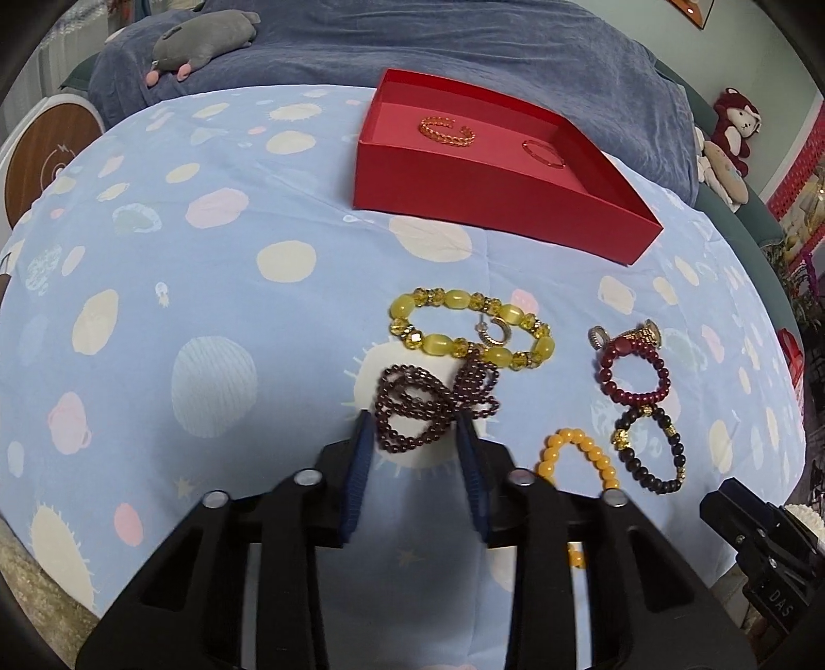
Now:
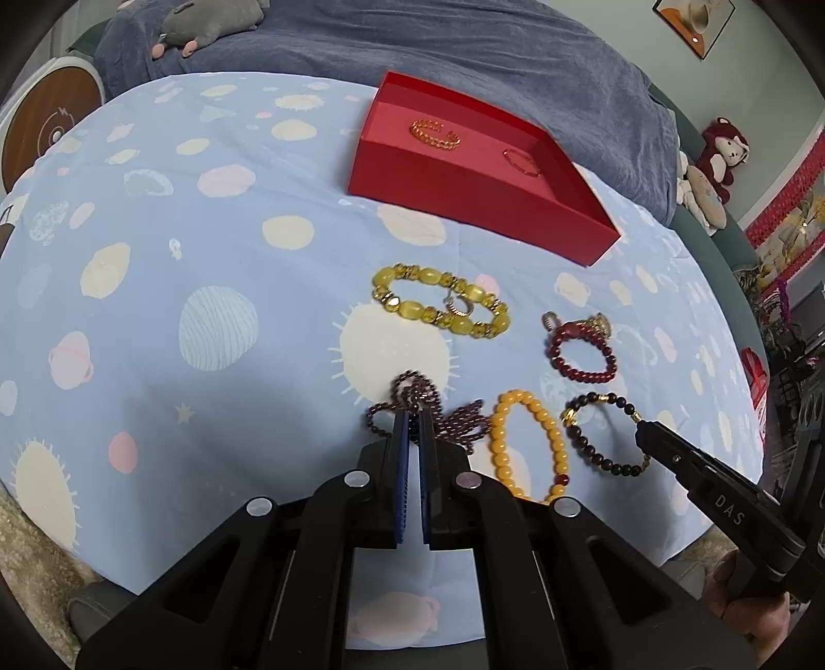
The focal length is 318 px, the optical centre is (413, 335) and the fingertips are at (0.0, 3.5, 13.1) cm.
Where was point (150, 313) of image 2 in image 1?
[141, 370]
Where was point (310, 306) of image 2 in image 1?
[316, 352]
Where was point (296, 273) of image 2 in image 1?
[298, 312]
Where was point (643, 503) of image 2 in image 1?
[697, 529]
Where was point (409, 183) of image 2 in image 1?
[423, 188]
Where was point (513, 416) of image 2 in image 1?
[563, 460]
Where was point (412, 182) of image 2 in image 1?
[426, 187]
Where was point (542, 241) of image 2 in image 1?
[577, 242]
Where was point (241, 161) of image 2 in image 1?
[233, 184]
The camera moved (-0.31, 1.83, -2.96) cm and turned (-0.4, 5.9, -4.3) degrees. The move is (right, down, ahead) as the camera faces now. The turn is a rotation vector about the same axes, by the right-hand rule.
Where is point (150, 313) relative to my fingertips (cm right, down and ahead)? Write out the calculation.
Match in image 1: (141, 370)
Lens distortion: too large to triangulate
Estimated depth ~ 12.8 cm
Right of the camera ~ -14.2 cm
Down from the camera ~ -1.2 cm
From the fingertips = (right, down, depth) - fingertips = (-14.2, -1.2, 12.8) - (0.0, 3.5, 13.1) = (-14.2, -4.7, -0.3) cm
If I closed now, would that point be between the fingertips? no
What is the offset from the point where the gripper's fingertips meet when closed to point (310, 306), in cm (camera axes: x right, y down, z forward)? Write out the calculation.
Match in image 1: (316, 352)
Lens distortion: small
Corrected for the turn = (316, 352) rotated by (0.4, -5.9, 4.3) degrees = (278, 342)
Parallax in y = 342 - 306 = 36 px
Pixels from centre = 342 - 335 = 7 px
Depth = (focal length * move down - pixels from centre * move ahead) / parallax = (318 * 1.83 - 7 * (-2.96)) / 36 = (581.94 - (-20.72)) / 36 = 602.66 / 36 = 16.7 cm
Right of the camera ~ -5.6 cm
Down from the camera ~ -1.6 cm
From the fingertips = (right, down, depth) - fingertips = (-5.6, -1.6, 16.7) - (0.0, 3.5, 13.1) = (-5.6, -5.1, 3.6) cm
If I closed now, would that point be between the fingertips? no
